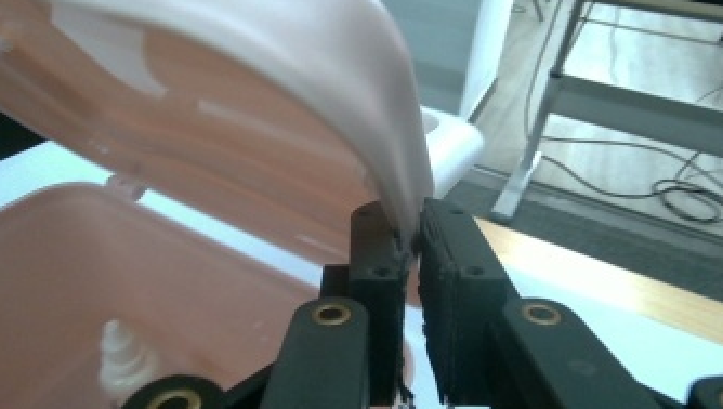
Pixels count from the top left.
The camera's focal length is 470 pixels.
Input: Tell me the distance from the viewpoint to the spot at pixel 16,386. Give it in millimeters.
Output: 274
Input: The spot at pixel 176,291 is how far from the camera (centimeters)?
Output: 27.1
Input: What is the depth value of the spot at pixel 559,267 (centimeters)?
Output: 44.7
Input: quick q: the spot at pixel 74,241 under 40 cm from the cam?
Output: Yep
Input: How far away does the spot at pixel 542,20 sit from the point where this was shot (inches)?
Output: 133.2
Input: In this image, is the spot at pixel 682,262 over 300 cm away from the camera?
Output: Nope
